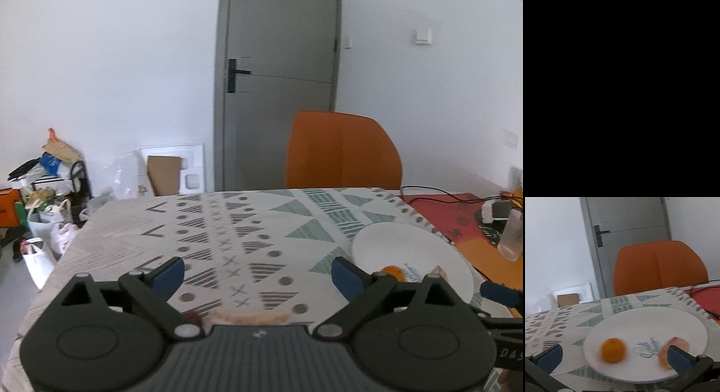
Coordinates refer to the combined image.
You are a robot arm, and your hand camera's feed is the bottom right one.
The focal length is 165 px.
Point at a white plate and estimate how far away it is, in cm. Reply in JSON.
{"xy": [653, 322], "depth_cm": 32.9}
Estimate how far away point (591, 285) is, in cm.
178.5
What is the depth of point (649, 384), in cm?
20.9
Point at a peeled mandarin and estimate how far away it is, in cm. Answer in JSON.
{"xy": [682, 343], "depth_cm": 24.6}
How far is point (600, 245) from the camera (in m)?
1.63
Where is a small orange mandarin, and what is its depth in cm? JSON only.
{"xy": [613, 350], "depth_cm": 25.1}
